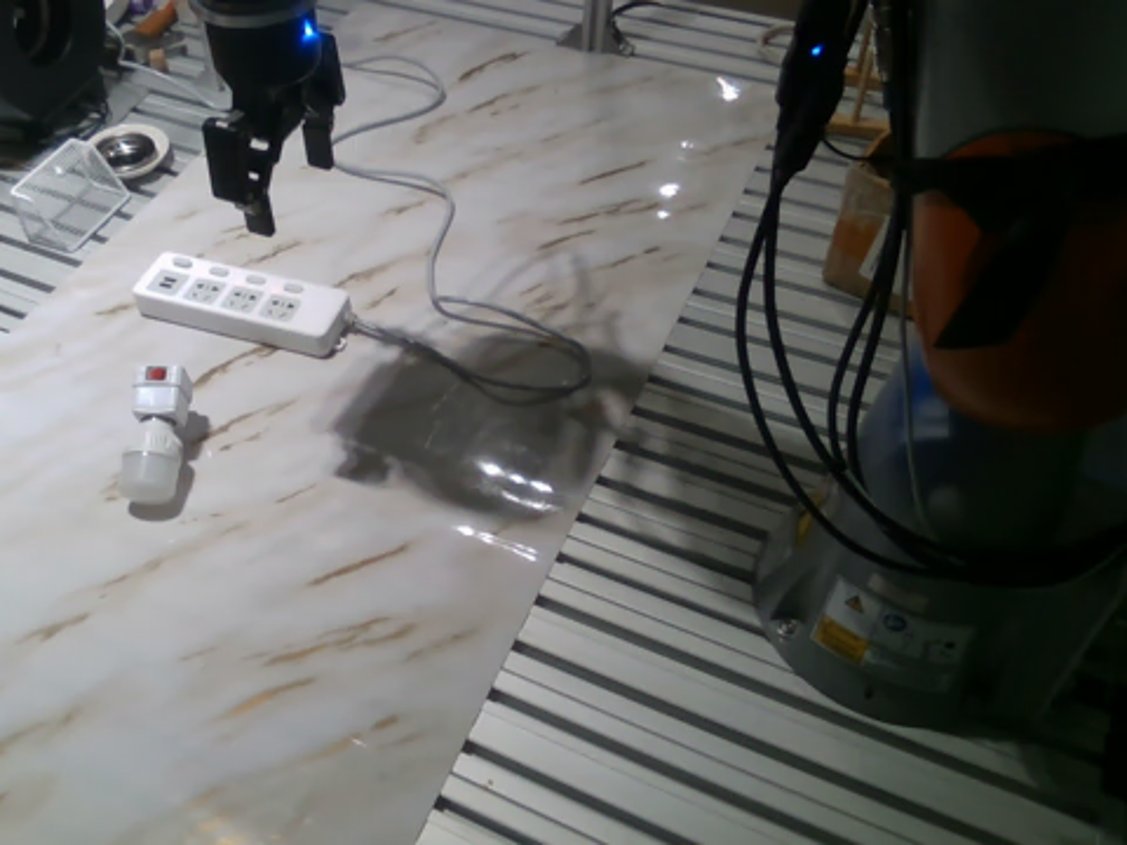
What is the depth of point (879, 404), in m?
0.69
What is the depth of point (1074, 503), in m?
0.65
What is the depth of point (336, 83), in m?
0.83
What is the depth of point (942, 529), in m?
0.66
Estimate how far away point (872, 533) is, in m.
0.69
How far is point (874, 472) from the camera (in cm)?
68.3
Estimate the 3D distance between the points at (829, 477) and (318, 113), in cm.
44.9
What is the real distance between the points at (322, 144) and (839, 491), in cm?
46.2
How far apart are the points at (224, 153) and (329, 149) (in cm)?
12.5
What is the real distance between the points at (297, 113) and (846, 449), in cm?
45.1
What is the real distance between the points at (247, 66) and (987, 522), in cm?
54.9
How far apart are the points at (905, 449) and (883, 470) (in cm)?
1.8
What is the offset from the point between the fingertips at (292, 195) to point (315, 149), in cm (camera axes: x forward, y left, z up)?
1.2, -1.7, 4.0
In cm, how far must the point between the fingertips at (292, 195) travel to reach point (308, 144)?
4.7
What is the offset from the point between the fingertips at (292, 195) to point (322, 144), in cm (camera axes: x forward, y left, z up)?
0.5, -2.3, 4.2
